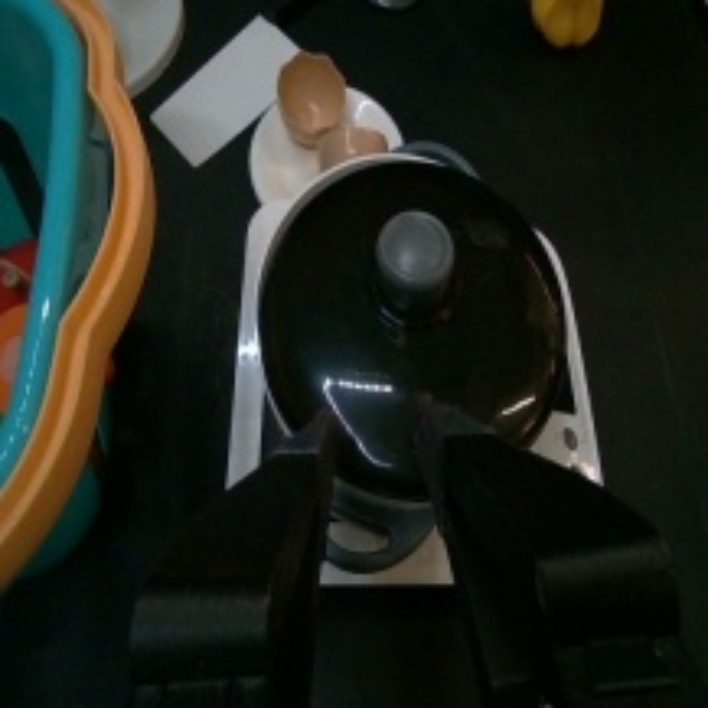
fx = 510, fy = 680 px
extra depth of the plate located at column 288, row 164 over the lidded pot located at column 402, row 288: 16.0 cm.
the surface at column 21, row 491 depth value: 13.0 cm.
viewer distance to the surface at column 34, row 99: 21.6 cm.
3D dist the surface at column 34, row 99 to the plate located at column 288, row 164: 14.2 cm.
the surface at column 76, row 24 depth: 19.2 cm.
